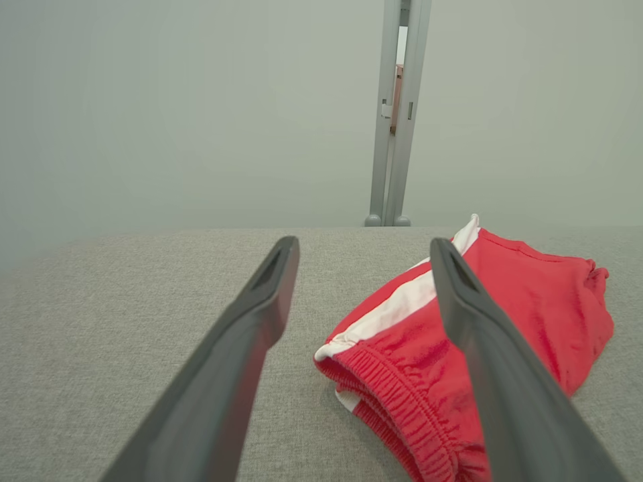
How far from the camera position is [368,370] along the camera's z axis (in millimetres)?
171

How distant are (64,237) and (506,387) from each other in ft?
3.051

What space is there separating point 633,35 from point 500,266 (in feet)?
2.334

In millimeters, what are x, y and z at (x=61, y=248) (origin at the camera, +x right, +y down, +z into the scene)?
(-317, 9, 422)

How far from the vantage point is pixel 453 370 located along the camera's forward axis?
0.174 meters

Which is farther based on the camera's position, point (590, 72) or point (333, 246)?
point (590, 72)

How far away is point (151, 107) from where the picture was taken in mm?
649

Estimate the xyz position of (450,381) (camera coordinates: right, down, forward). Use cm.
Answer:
(6.7, 7.3, 16.5)

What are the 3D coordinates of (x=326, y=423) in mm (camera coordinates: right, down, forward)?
(4, 115, 209)

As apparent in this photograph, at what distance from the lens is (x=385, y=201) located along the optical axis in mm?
768

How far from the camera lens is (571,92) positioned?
0.645m

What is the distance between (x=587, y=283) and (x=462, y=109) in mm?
492

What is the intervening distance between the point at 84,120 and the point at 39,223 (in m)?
0.268

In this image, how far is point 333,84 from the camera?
25.22 inches

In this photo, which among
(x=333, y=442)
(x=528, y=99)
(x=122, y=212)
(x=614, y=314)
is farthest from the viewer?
(x=122, y=212)

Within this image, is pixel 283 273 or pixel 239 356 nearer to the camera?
pixel 239 356

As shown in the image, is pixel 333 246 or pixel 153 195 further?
pixel 153 195

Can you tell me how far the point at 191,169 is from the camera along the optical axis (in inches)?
28.06

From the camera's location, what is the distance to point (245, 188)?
737 millimetres

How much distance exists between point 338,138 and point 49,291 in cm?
53.9

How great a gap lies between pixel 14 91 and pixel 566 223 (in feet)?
4.147

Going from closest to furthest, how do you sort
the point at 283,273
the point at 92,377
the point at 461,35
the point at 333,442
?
the point at 283,273
the point at 333,442
the point at 92,377
the point at 461,35

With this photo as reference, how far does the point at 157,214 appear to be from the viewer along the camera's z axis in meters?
0.757
